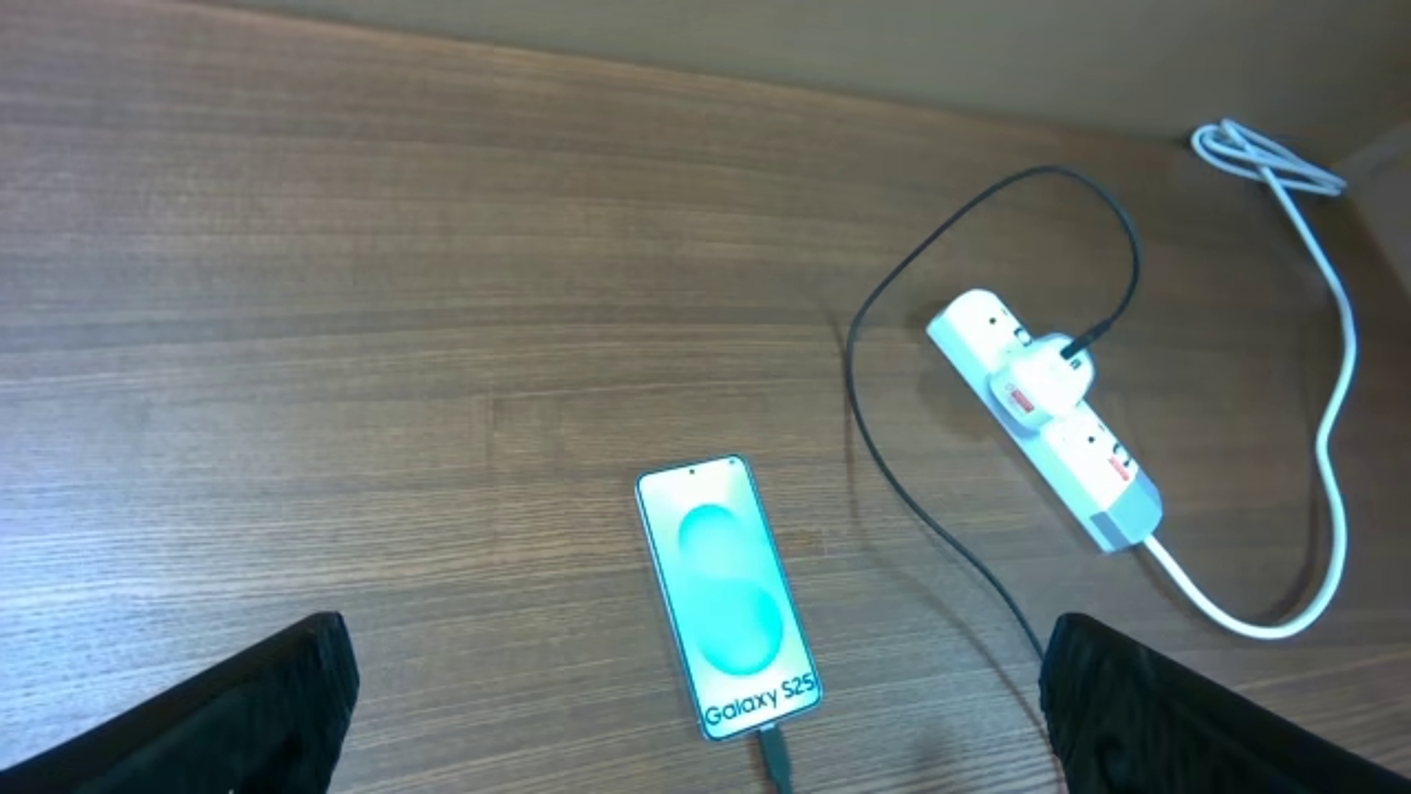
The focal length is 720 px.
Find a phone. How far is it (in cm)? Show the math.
Position in the image: (746, 660)
Opposite edges: (689, 464), (766, 722)
Size in pixels = √((766 − 689)² + (722 − 464)²) = 269 px
True size ≈ 14.5 cm
Distance from the camera = focal length × true size / size in pixels = 720 × 14.5 / 269 = 38.8 cm
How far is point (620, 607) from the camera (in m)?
0.382
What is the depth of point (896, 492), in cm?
46.6
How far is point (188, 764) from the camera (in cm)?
6.5
